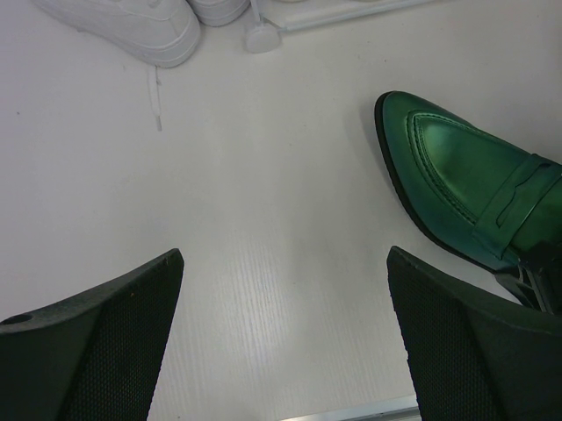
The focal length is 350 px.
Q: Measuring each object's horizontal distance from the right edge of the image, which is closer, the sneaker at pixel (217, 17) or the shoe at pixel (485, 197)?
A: the shoe
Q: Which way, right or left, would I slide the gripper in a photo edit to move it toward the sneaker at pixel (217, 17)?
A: left
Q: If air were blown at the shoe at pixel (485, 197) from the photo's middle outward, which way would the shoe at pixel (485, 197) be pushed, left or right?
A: right
